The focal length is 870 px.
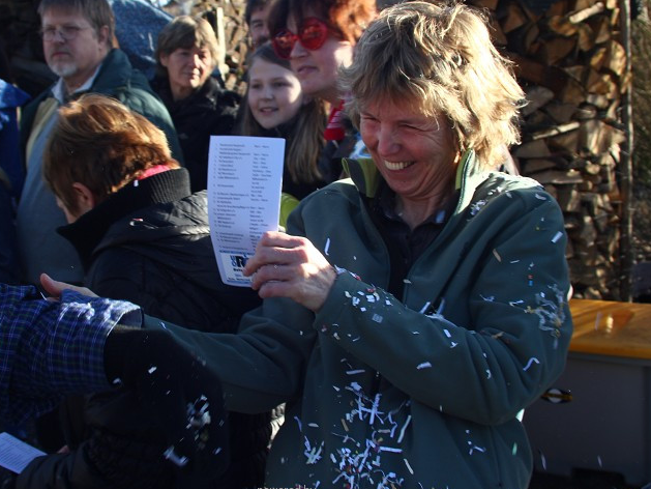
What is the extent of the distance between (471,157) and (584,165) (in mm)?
4371

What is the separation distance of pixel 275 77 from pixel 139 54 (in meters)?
3.27

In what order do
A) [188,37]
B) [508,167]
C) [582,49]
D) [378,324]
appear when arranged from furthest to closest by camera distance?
[582,49] → [188,37] → [508,167] → [378,324]

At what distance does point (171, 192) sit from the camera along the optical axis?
8.99ft

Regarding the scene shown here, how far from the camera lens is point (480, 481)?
2019 millimetres

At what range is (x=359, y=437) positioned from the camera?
208cm

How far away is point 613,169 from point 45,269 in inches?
174

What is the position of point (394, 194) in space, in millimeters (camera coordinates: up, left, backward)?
(137, -188, -2370)

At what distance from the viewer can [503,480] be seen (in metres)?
2.05

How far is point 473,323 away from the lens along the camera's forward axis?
213 cm

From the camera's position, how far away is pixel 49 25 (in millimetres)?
4220

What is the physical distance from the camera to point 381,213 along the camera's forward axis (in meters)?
2.32

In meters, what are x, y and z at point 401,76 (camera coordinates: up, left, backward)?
(0.42, -0.19, -2.17)

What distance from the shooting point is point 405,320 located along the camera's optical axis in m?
1.97

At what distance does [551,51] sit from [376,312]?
15.0 feet

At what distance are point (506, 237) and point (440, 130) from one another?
0.33 m

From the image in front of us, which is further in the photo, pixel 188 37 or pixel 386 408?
pixel 188 37

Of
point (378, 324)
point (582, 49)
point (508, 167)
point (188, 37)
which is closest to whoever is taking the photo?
point (378, 324)

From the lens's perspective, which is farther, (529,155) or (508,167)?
(529,155)

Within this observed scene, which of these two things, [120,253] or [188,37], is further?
[188,37]

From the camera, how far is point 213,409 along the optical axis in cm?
182

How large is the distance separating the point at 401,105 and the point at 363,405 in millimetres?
750

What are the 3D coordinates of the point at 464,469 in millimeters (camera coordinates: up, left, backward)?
(-511, -314, -1998)
